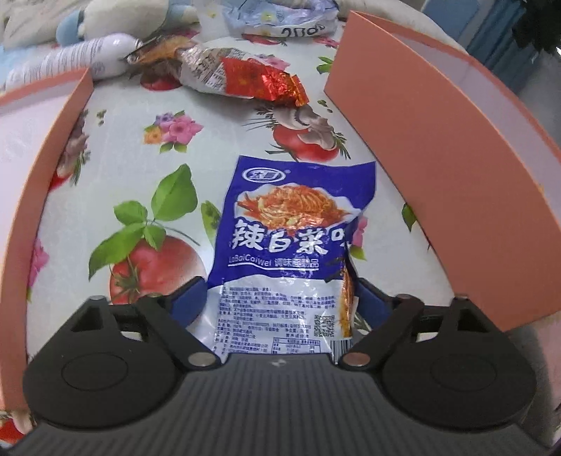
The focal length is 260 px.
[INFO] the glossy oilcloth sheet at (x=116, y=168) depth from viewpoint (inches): 7.5
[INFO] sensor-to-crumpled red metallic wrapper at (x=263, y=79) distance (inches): 10.1
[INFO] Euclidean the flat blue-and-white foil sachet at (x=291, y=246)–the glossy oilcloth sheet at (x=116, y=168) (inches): 6.4
